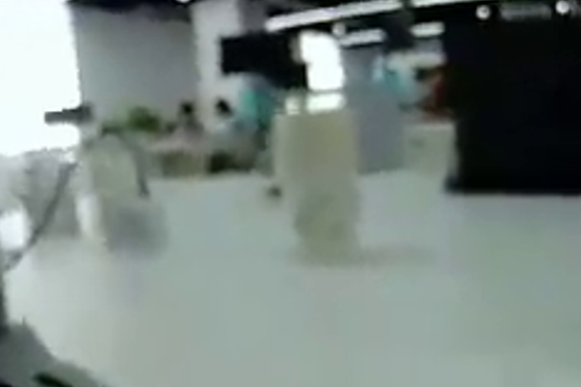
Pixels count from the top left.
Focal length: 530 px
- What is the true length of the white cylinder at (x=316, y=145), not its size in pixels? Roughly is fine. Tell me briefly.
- Roughly 12 cm.
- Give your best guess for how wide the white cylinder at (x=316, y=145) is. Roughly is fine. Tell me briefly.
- Around 7 cm across.
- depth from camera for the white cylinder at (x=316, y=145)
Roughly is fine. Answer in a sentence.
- It's roughly 44 cm from the lens.
